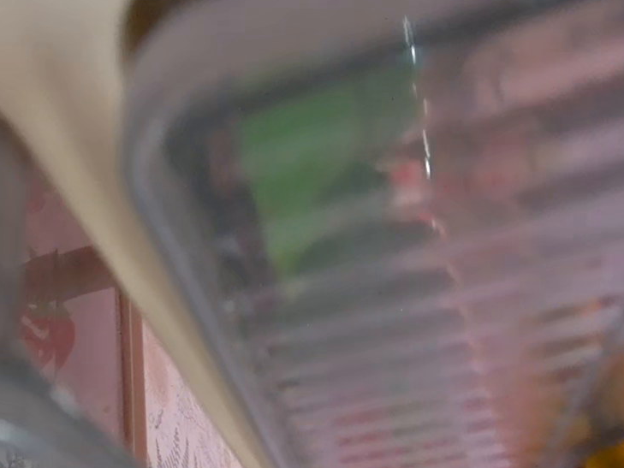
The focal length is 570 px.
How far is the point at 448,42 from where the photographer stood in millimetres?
46

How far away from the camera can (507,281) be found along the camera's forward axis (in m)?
0.059

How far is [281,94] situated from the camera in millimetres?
44

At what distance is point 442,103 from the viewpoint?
0.156 ft

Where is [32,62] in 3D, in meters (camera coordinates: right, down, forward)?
(-0.020, -0.012, 0.040)

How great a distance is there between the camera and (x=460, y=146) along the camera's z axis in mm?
49

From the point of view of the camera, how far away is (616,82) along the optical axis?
50 millimetres

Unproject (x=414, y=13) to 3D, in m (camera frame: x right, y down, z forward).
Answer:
(0.006, -0.014, 0.044)

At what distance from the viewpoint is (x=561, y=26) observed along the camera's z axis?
0.047 m

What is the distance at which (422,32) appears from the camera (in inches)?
1.77

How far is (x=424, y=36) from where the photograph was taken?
0.045 meters
